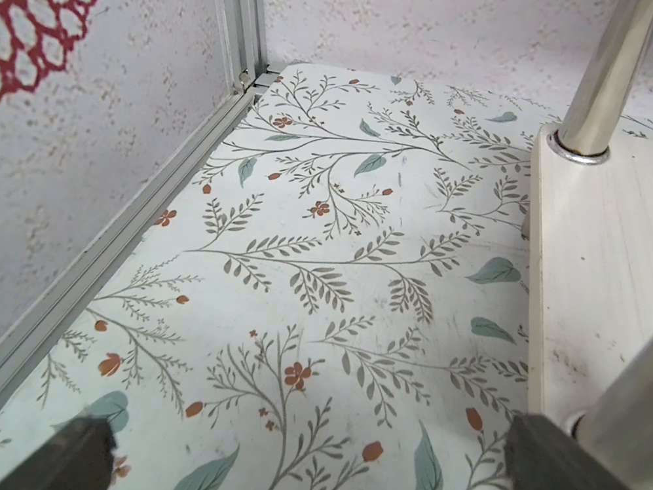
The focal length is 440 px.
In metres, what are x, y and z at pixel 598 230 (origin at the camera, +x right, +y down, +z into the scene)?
(0.119, -0.007, 0.196)

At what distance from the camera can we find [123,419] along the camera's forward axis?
0.212 metres

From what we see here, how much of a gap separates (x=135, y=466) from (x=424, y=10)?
396mm

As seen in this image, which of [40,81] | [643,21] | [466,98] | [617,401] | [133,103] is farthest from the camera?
[466,98]

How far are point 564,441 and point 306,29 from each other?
1.454 feet

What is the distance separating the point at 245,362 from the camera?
0.754 ft

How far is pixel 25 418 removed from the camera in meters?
0.212

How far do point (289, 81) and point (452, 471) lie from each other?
1.087 feet

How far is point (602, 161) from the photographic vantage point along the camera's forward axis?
0.226 meters

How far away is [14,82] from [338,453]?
0.261m

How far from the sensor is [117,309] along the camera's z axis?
249mm

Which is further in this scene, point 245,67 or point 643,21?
point 245,67

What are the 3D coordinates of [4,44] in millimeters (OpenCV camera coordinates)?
(-184, -108, 238)

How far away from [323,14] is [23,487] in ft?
1.456

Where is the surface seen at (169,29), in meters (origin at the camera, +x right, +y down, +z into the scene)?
(-0.137, -0.176, 0.363)

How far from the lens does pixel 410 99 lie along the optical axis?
38.8 centimetres

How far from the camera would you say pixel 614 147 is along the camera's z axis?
23.4 centimetres

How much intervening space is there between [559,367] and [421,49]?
1.130ft

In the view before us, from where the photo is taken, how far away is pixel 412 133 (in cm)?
35.4

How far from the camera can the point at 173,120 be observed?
40.0 cm

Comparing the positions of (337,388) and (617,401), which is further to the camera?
(337,388)

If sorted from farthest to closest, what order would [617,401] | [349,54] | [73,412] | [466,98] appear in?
[349,54], [466,98], [73,412], [617,401]

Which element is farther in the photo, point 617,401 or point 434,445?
point 434,445
